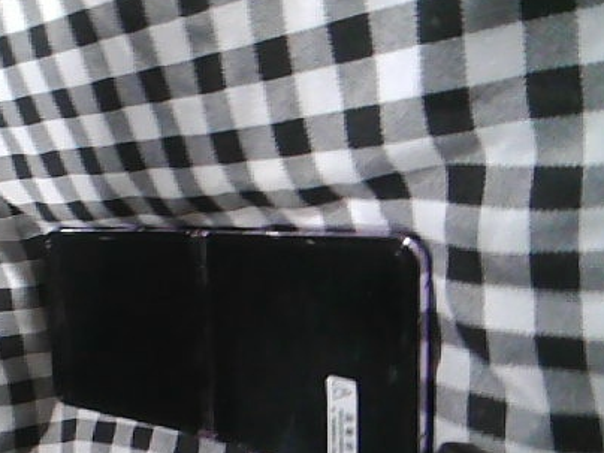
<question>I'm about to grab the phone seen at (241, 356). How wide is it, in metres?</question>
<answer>0.074 metres</answer>
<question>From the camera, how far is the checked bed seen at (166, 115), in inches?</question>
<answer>8.7 inches</answer>
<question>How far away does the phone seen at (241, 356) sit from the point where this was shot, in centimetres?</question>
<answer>25.1 centimetres</answer>
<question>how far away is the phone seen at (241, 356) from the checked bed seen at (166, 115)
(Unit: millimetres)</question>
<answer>83 millimetres</answer>
